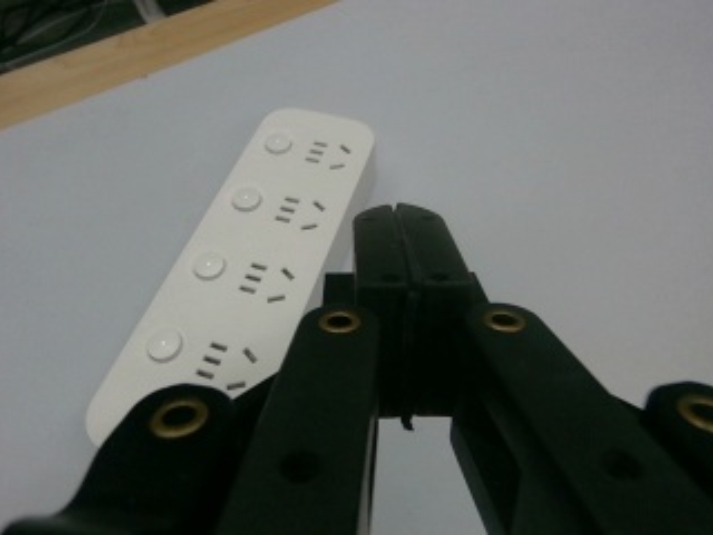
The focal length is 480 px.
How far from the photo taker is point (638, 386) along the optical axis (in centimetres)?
22.0

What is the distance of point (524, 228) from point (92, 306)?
0.782 ft

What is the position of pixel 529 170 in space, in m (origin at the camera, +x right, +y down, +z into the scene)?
(0.106, -0.060, 0.296)

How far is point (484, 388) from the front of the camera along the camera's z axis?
0.07m

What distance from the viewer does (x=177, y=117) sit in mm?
334

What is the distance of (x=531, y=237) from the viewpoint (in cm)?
26.9

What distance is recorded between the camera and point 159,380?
0.20m

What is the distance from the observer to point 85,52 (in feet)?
1.37

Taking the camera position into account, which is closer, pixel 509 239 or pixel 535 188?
pixel 509 239

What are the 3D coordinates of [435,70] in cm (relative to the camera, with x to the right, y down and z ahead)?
(5.9, -14.5, 35.4)

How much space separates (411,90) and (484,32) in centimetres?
9.5

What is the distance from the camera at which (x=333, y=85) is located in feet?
1.14

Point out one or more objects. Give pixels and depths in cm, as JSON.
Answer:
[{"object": "power strip", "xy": [235, 268], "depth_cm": 22.6}]

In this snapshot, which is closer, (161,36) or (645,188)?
(645,188)

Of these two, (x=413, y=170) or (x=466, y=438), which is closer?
(x=466, y=438)

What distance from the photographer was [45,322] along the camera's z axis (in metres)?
0.25

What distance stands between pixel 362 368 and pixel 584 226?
0.24 meters

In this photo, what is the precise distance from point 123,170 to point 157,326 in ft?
0.47
